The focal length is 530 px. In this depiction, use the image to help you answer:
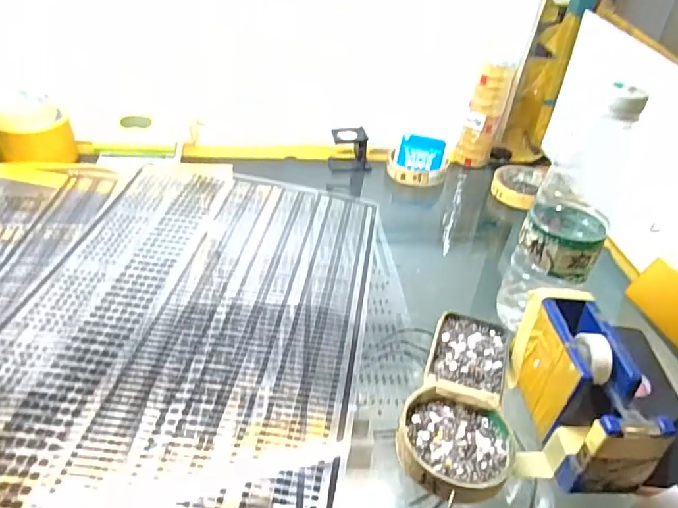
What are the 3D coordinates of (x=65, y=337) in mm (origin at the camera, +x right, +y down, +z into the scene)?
(-222, 68, 426)

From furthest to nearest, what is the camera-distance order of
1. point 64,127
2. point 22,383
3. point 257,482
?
1. point 64,127
2. point 22,383
3. point 257,482

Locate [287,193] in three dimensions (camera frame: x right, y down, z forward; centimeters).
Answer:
(-6.3, -7.4, 63.8)

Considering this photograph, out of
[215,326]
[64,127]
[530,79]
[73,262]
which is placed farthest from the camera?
[530,79]

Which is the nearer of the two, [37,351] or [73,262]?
[37,351]

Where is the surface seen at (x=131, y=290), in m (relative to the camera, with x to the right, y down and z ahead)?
(-0.189, 0.033, 0.478)

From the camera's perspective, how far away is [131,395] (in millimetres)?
385

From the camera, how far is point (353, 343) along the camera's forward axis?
447 mm

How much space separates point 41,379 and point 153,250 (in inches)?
6.74

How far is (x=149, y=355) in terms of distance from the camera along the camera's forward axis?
418 mm

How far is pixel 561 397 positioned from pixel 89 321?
37.8 cm

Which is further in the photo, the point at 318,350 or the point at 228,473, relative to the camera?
the point at 318,350

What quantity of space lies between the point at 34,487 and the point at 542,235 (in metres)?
0.41

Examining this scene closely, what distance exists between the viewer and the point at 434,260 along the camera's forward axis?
888 millimetres

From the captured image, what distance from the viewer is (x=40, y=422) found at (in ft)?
1.19

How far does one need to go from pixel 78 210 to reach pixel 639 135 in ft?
2.07

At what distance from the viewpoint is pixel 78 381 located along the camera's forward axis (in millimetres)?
392

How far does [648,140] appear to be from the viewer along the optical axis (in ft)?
1.90

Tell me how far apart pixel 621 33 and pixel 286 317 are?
0.53 meters

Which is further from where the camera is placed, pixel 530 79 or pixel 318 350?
pixel 530 79

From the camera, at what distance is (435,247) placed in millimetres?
930

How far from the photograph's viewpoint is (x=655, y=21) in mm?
819
